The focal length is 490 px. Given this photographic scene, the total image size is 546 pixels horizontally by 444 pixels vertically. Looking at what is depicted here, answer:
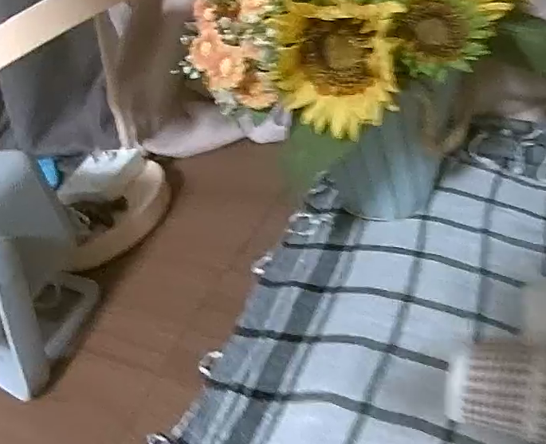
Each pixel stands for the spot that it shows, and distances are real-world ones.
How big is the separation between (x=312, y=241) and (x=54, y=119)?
1.750 ft

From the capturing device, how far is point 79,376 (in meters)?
0.406

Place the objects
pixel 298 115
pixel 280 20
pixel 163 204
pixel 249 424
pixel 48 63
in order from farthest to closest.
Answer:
pixel 48 63
pixel 163 204
pixel 298 115
pixel 249 424
pixel 280 20

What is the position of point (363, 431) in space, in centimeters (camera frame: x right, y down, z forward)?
(5.7, 13.7, 29.6)

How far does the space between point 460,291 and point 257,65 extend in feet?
0.770

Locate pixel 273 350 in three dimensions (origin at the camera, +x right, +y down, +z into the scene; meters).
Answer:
(0.000, 0.097, 0.367)

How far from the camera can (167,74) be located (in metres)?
0.655

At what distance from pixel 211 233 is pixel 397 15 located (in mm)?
312

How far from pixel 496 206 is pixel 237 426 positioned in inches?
12.55

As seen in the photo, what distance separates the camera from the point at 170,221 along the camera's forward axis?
553 millimetres

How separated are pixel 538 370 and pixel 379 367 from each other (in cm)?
12.4

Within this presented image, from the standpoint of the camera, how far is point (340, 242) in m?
0.449

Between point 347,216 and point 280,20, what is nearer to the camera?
point 280,20

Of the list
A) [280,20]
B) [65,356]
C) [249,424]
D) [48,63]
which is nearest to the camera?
[280,20]

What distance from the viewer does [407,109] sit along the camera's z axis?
363 mm

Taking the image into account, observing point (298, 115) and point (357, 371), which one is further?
point (298, 115)

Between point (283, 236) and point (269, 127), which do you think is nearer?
point (283, 236)

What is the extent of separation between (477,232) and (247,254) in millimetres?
218

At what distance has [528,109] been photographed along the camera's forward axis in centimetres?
48.2

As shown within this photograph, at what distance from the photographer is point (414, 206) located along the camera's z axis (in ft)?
1.494

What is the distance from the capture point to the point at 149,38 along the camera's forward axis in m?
0.621

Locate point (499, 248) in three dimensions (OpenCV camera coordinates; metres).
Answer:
(0.198, 0.017, 0.401)

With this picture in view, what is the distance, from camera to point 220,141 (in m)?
0.662
